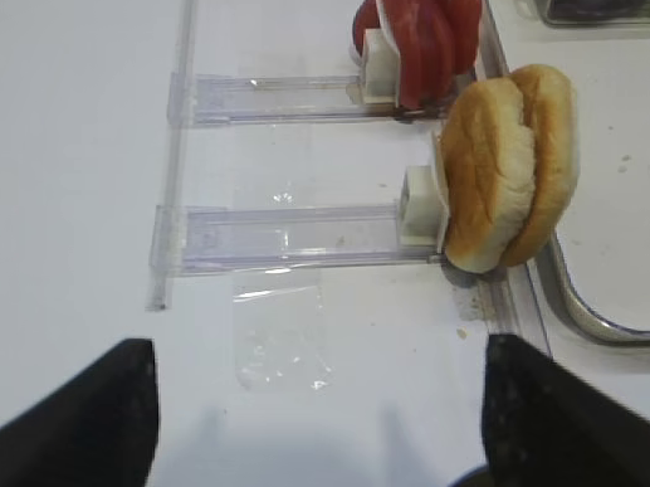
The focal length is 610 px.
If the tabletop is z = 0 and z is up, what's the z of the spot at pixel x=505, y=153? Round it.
3 inches.
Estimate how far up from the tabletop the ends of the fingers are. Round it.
6 inches.
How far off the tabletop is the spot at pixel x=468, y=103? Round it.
3 inches.
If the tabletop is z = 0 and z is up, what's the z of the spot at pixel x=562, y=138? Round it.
4 inches.
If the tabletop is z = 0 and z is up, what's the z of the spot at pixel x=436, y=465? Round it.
0 inches.
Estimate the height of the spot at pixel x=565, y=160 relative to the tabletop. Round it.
3 inches.
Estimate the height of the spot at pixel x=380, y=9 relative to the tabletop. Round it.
2 inches.
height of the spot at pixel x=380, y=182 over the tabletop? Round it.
0 inches.
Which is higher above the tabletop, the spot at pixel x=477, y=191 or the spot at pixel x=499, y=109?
The spot at pixel x=499, y=109.
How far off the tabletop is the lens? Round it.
11 inches.
